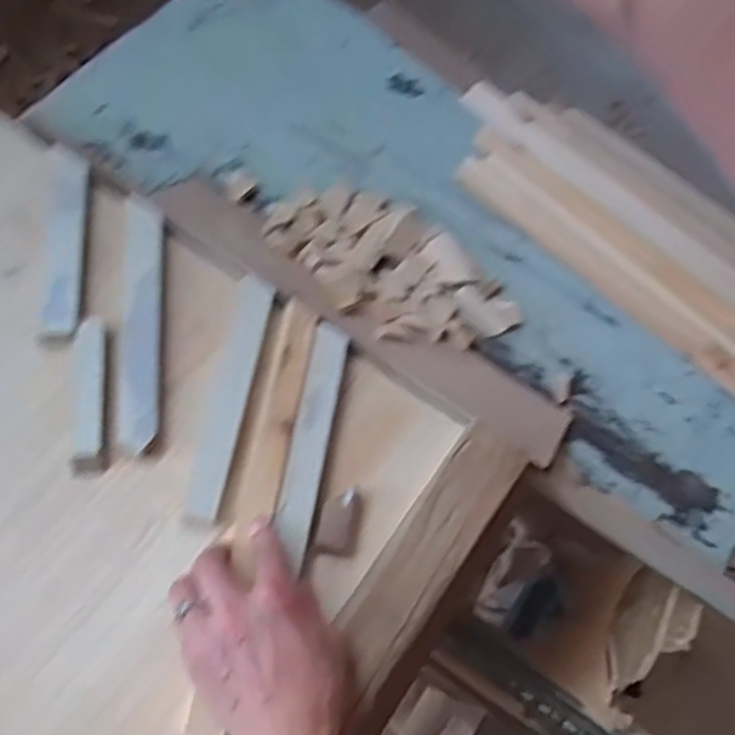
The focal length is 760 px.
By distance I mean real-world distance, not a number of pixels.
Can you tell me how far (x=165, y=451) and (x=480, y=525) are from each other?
0.252 metres

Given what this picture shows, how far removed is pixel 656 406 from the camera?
705 mm

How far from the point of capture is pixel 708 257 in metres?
0.710

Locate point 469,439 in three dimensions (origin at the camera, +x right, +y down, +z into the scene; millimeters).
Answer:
(80, 56, 598)

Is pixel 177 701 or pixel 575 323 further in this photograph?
pixel 575 323

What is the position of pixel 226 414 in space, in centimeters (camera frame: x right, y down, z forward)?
(-11.3, 3.7, 61.2)

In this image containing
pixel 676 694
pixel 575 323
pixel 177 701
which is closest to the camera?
pixel 177 701

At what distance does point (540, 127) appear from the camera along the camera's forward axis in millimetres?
769

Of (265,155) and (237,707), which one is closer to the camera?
(237,707)

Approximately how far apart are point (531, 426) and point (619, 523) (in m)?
0.109

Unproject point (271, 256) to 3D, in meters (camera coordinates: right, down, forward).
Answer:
(-0.088, -0.102, 0.699)

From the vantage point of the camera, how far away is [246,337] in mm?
643

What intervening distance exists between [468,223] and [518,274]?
7.8 cm

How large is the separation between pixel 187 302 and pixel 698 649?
102.0cm

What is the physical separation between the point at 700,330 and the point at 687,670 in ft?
2.508

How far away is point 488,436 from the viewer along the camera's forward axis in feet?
1.968

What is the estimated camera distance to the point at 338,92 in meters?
0.856

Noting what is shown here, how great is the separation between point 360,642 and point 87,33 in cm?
178.0

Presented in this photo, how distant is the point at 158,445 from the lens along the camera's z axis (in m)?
0.607

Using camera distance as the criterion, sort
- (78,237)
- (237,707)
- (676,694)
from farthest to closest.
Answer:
(676,694) → (78,237) → (237,707)

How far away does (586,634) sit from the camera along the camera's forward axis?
0.794 meters

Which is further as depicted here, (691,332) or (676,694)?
(676,694)

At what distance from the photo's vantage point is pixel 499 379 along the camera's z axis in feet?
2.289
